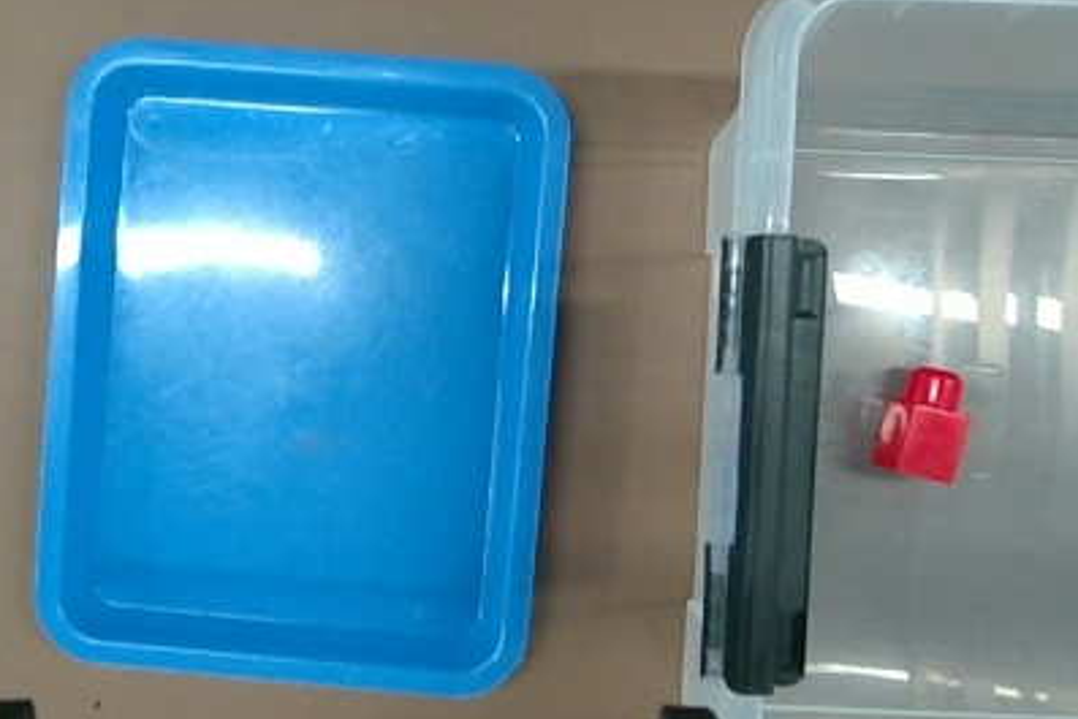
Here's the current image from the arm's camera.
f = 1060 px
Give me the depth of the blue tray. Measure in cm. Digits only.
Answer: 58
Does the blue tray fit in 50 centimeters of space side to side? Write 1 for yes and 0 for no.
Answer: 1
